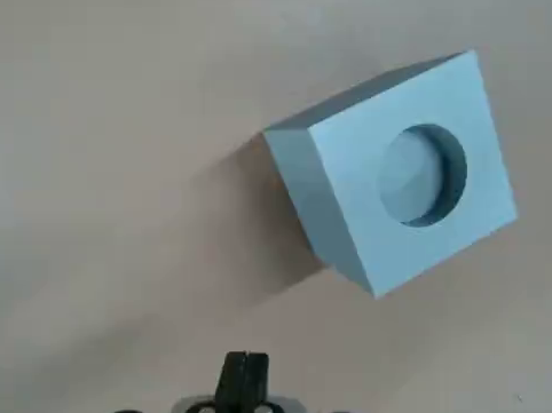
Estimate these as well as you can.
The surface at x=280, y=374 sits 30 cm from the camera.
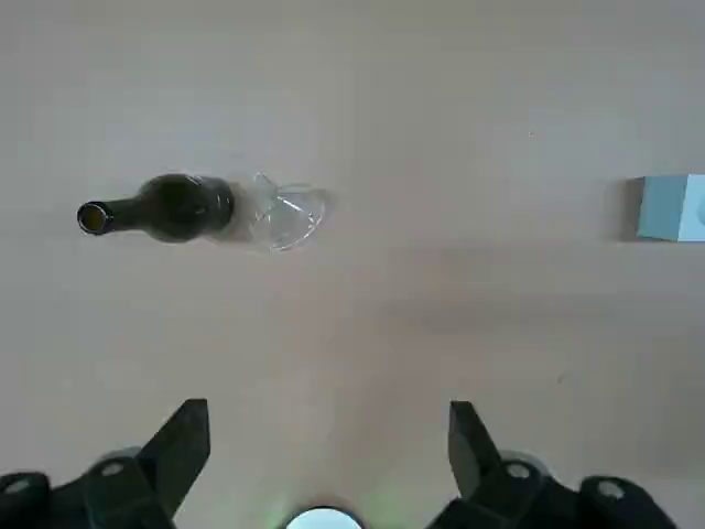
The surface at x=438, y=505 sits 74 cm from the camera.
